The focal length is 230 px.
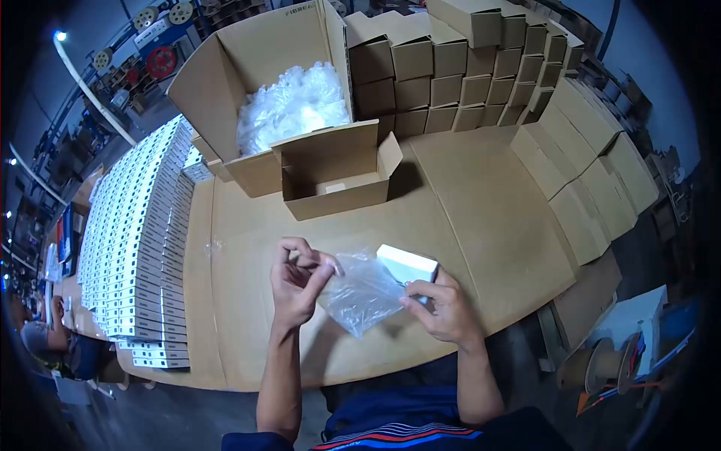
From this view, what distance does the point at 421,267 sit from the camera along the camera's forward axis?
291 millimetres

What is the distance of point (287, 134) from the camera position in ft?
1.66

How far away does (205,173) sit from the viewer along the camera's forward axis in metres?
0.60

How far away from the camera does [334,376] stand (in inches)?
15.51

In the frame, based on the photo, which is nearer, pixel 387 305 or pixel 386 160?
pixel 387 305

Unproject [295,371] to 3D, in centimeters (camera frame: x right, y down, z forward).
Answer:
(-9.7, 23.7, 31.6)

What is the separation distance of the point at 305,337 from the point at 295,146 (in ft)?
1.26

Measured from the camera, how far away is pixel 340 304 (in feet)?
0.97

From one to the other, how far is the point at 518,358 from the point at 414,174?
4.238 feet

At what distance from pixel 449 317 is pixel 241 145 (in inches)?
22.70

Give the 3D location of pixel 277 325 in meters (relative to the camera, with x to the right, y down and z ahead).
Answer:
(-0.110, 0.140, 0.293)

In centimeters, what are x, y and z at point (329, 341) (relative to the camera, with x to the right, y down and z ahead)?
(-5.2, 23.3, 42.6)

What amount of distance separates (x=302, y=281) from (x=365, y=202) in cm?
25.6

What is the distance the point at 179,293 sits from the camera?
0.47 meters

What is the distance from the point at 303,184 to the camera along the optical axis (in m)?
0.56

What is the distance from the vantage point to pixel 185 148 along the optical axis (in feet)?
1.87

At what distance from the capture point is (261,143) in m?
0.52

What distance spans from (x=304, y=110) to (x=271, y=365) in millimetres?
536

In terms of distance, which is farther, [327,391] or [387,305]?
[327,391]

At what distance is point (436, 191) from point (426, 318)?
347 mm
